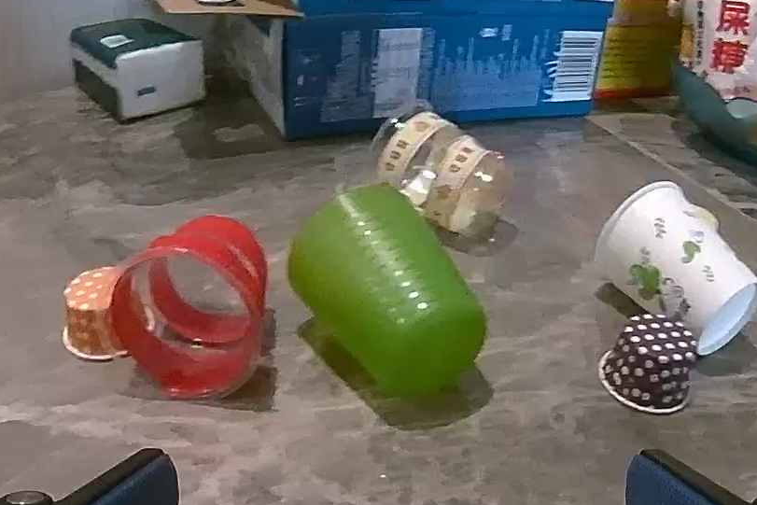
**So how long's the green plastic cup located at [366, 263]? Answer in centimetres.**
Best guess, 9.7 cm.

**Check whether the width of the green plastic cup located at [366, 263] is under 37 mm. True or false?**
false

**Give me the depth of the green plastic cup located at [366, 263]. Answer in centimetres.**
The camera is 29.7 cm from the green plastic cup located at [366, 263].

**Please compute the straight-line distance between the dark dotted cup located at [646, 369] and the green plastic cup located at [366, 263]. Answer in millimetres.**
I get 136 mm.

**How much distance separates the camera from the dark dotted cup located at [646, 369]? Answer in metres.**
It's roughly 0.305 m from the lens.

